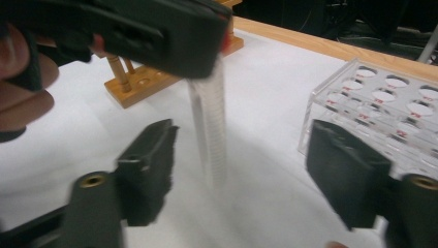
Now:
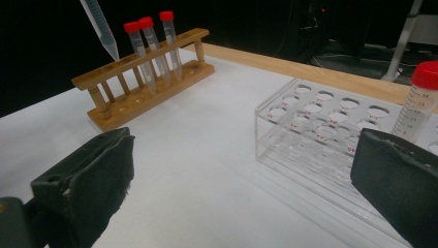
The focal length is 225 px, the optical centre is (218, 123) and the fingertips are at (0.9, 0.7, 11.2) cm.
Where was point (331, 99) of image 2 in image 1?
[405, 86]
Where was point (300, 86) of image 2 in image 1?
[360, 68]
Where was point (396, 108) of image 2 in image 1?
out of view
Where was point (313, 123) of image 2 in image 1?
[389, 115]
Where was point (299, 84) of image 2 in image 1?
[359, 65]
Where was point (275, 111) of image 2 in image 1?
[335, 96]
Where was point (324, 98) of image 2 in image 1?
[396, 84]
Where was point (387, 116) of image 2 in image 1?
out of view
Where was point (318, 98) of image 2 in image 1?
[389, 84]
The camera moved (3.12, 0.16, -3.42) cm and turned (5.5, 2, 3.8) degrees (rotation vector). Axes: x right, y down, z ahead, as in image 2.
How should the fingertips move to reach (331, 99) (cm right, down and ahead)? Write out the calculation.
Match in image 1: (405, 86)
Lens distortion: small
Corrected for the turn = (405, 86) rotated by (-5.5, -2, -3.8) degrees = (388, 97)
Parallax in x = 388 - 331 = 57 px
Pixels from centre = 388 - 218 = 170 px
Depth = (focal length · move right - pixels from centre · move ahead) / parallax = (225 · 3.12 - 170 · (-3.42)) / 57 = (702 - (-581.4)) / 57 = 1283.4 / 57 = 22.5 cm
Right of the camera = (x - centre x) · depth / focal length = (331 - 218) · 22.5 / 225 = 11.3 cm
Down from the camera = (y - centre y) · depth / focal length = (99 - 123) · 22.5 / 225 = -2.4 cm
Offset = (right, down, depth) - fingertips = (11.3, -2.4, 22.5) - (0.9, 0.7, 11.2) = (10.4, -3.1, 11.3) cm
Between the fingers? no
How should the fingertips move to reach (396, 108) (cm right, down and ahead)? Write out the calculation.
Match in image 1: out of view, so can't triangulate
Depth by eye ≈ 19.7 cm
Right of the camera = (x - centre x) · depth / focal length = (396 - 218) · 19.7 / 225 = 15.6 cm
Down from the camera = (y - centre y) · depth / focal length = (108 - 123) · 19.7 / 225 = -1.3 cm
Offset = (right, down, depth) - fingertips = (15.6, -1.3, 19.7) - (0.9, 0.7, 11.2) = (14.7, -2.0, 8.5) cm
Between the fingers? no
